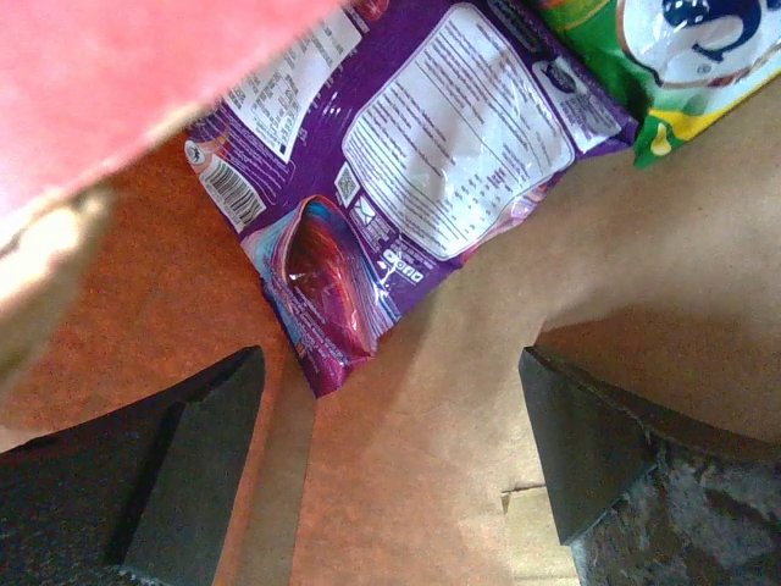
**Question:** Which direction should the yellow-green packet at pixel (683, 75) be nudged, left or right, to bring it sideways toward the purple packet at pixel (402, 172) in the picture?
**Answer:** left

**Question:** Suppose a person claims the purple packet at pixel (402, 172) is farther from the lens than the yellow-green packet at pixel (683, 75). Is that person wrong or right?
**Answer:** right

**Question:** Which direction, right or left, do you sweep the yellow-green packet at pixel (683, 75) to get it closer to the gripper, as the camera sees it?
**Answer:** left

